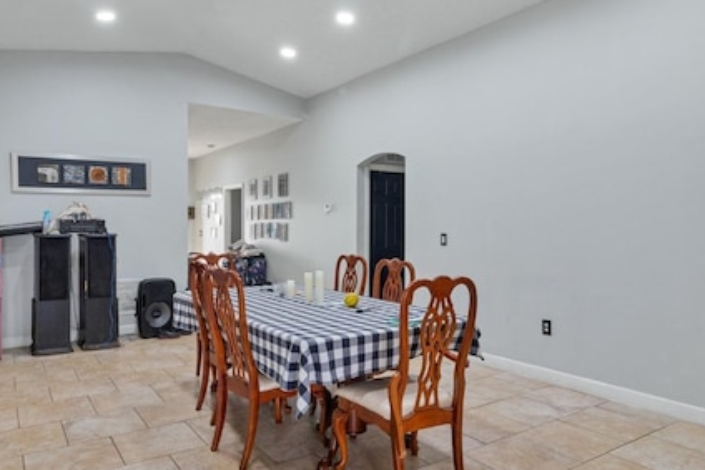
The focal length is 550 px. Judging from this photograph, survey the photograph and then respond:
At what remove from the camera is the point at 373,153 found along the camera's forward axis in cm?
582

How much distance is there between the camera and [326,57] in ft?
18.2

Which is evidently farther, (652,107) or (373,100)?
(373,100)

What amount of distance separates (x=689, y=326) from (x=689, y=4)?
1927 millimetres

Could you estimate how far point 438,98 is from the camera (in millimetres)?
4999

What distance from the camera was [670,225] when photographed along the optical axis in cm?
341

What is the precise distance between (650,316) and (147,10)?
4503mm

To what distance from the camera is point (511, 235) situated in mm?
4373

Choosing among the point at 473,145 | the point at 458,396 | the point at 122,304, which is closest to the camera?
the point at 458,396

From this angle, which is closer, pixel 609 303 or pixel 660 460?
pixel 660 460

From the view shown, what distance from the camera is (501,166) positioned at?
175 inches

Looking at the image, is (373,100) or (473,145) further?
(373,100)

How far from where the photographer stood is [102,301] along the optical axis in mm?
5127

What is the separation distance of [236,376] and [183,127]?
12.9 ft

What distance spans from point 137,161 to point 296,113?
208cm

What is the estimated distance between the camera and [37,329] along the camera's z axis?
4.85 metres

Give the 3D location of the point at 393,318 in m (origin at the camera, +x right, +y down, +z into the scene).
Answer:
(0.21, 0.43, 2.80)

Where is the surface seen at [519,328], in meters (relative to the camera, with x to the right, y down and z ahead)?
(1.31, 0.73, 4.33)

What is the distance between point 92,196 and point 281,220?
102 inches

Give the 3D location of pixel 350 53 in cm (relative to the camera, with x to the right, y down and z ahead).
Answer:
(-3, -179, 541)

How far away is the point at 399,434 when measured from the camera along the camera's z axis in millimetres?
2207

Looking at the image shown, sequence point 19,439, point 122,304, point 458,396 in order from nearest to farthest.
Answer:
point 458,396 < point 19,439 < point 122,304

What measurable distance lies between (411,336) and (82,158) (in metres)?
4.41
